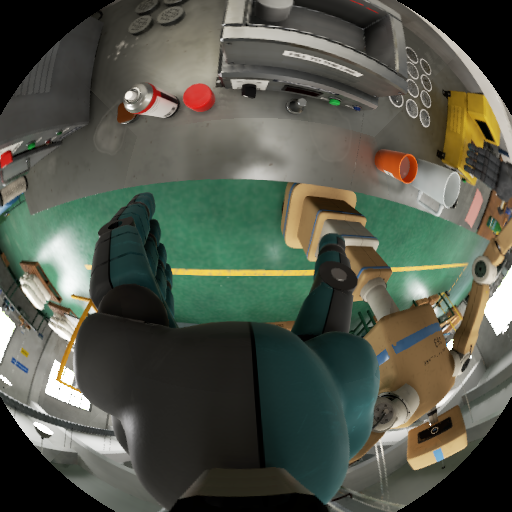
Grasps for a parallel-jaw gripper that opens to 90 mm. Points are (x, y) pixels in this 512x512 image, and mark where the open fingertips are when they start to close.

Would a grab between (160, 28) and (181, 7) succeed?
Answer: Yes

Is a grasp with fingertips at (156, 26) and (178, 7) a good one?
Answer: Yes

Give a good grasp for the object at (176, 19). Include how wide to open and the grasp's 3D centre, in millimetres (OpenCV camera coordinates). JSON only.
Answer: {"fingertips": [[157, 25], [187, 9]], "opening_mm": 90, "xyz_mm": [-214, -610, 87]}

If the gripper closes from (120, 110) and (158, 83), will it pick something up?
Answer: Yes

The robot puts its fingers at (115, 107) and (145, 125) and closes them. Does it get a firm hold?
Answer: No

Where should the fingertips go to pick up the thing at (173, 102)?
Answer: [[138, 79], [143, 115]]

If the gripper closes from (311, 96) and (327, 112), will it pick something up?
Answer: No

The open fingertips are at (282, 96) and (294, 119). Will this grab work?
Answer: No

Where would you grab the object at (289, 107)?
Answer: [[290, 93], [302, 116]]

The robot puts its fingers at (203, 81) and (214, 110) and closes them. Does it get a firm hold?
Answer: Yes

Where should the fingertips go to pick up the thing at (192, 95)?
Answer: [[193, 114], [207, 84]]

